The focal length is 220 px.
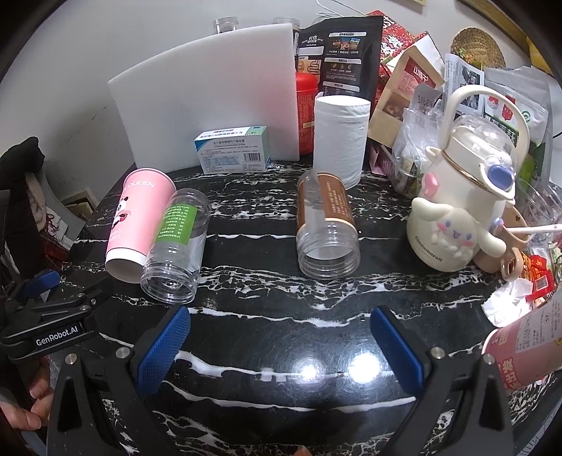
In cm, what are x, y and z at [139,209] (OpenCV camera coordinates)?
(-16.5, -3.9, 21.5)

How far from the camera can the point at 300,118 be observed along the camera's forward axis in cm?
31.8

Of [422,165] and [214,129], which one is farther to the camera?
[214,129]

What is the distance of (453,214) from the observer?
135 mm

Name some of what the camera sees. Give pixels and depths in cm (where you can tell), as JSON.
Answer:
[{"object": "brown label", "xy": [338, 201], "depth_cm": 20.9}, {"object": "cream character kettle", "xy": [463, 203]}, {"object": "white foam board", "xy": [210, 105], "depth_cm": 30.0}, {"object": "white paper roll", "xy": [339, 140], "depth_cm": 24.7}, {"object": "blue-white box", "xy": [233, 154], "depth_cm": 33.4}]

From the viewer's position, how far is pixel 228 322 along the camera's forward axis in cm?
19.3

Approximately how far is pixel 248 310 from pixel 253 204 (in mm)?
158

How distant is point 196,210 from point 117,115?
62.4 centimetres

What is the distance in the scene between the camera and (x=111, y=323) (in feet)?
0.622

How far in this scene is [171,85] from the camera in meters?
0.261

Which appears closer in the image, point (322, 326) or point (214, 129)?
point (322, 326)

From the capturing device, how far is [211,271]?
23.3 cm

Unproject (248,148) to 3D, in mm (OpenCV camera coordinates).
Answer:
(-49, -152, 323)

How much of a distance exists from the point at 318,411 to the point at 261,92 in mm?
403

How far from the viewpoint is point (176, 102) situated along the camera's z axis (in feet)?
0.955

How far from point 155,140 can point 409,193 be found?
0.465m

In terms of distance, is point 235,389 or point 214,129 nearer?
point 235,389

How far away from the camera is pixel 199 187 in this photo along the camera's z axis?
34.8cm
